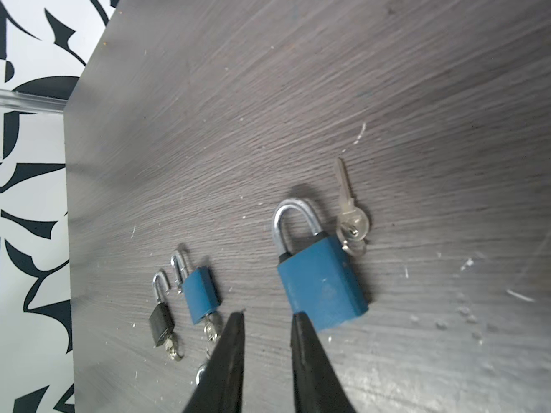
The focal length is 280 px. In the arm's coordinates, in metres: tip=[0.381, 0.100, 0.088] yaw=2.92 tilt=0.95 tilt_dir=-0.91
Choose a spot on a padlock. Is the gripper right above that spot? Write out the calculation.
Padlock: pixel (321, 284)
Going straight down, the gripper lands at: (372, 276)
Gap right in the image: about -0.020 m
Gap up in the image: about -0.006 m
Image right, in the arm's axes = (cos(yaw), sin(yaw)) = (cos(2.92), sin(2.92)) = (-0.976, 0.220)
Image up, in the arm's axes = (-sin(yaw), cos(yaw)) = (-0.220, -0.976)
Move = gap right * image right + gap up * image up = -0.020 * (-0.976, 0.220) + (-0.006) * (-0.220, -0.976) = (0.021, 0.001) m
New position = tip + move = (0.381, 0.100) + (0.021, 0.001) = (0.402, 0.101) m
Length of the move = sqrt(0.021^2 + 0.001^2) = 0.021 m
Lined up (within 0.02 m)? 0.021 >= 0.02, so no
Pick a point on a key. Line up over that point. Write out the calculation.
Key: pixel (346, 198)
Going straight down, the gripper lands at: (372, 276)
Gap right in the image: about -0.012 m
Gap up in the image: about 0.037 m
Image right, in the arm's axes = (cos(yaw), sin(yaw)) = (cos(2.92), sin(2.92)) = (-0.976, 0.220)
Image up, in the arm's axes = (-sin(yaw), cos(yaw)) = (-0.220, -0.976)
Move = gap right * image right + gap up * image up = -0.012 * (-0.976, 0.220) + 0.037 * (-0.220, -0.976) = (0.004, -0.039) m
New position = tip + move = (0.381, 0.100) + (0.004, -0.039) = (0.385, 0.061) m
Length of the move = sqrt(0.004^2 + (-0.039)^2) = 0.039 m
Lined up before moving (within 0.02 m)? 0.039 >= 0.02, so no
